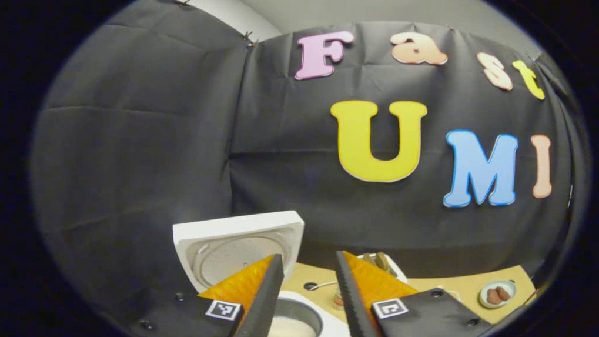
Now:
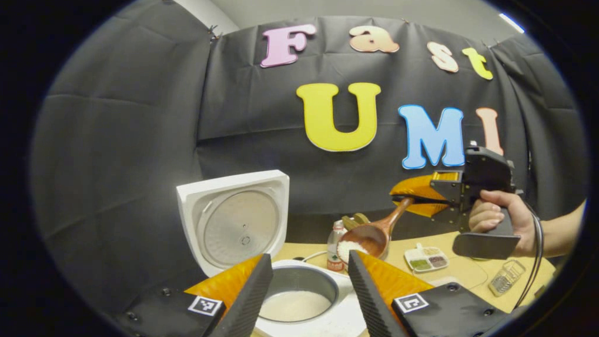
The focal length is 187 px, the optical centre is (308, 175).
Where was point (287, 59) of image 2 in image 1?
[323, 70]
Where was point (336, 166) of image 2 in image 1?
[370, 198]
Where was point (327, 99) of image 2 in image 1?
[365, 120]
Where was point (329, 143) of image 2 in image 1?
[364, 172]
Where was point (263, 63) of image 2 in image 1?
[297, 75]
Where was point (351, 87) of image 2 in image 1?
[392, 106]
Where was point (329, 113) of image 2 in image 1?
[366, 137]
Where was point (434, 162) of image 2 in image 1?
[480, 200]
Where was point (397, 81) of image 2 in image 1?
[445, 100]
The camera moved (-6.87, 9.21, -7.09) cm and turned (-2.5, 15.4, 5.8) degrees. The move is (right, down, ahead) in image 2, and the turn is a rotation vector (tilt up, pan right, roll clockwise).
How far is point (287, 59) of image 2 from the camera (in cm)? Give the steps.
Same point in image 1: (323, 70)
Lens distortion: too large to triangulate
Depth by eye ≈ 73.8 cm
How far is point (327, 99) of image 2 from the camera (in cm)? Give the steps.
Same point in image 1: (365, 120)
Lens distortion: too large to triangulate
Depth by eye ≈ 73.1 cm
